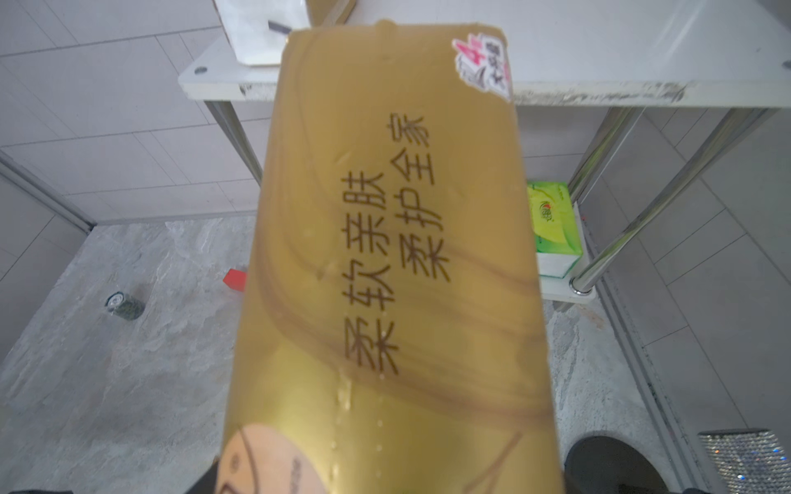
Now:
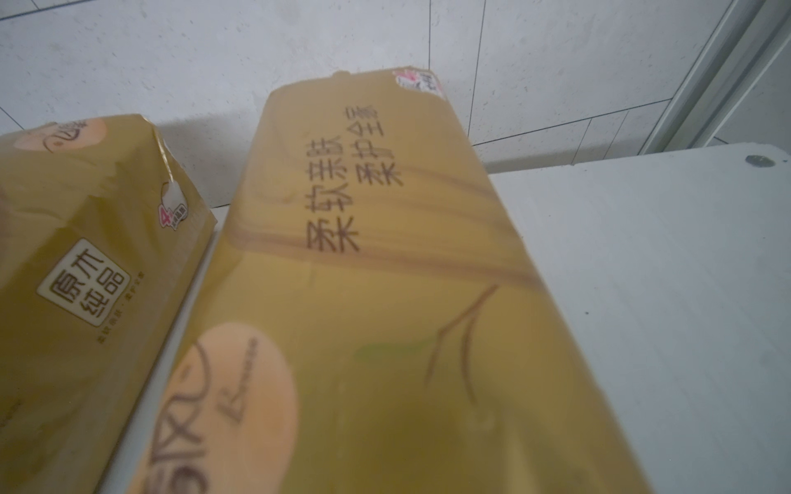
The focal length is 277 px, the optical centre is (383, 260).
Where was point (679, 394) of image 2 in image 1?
[586, 35]
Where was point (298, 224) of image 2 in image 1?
moved
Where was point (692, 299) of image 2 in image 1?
[616, 14]
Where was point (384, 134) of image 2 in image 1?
moved
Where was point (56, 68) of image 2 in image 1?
out of view
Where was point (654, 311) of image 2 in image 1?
[594, 17]
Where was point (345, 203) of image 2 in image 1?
moved
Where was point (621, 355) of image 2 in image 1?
[567, 27]
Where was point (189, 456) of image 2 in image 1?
moved
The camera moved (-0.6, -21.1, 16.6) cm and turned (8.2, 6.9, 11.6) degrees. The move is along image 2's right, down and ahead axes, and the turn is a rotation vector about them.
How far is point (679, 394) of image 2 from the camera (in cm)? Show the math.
Match in image 1: (586, 35)
Lens distortion: small, but non-square pixels can throw off triangulation
Depth ≈ 10.2 cm
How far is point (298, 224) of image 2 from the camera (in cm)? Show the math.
Match in image 1: it moved, so can't triangulate
Depth ≈ 6.0 cm
